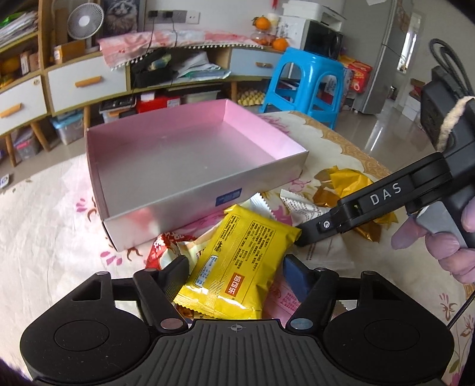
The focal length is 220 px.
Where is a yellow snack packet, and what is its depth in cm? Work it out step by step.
Location: (237, 252)
Opposite edges: (200, 251), (271, 284)
Size in pixels = sqrt((271 - 200)^2 + (284 - 251)^2) = 78 px
Physical size: about 5.4 cm
Depth = focal length * physical size / size in pixels = 220 * 5.4 / 78 = 15.2 cm
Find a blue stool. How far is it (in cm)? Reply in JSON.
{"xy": [306, 80], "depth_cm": 94.4}
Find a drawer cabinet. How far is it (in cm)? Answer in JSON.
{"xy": [86, 80], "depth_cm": 66.3}
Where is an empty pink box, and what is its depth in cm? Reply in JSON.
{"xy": [178, 214], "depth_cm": 20.1}
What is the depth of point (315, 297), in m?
0.07
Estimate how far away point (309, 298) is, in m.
0.07
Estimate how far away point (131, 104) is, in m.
0.88
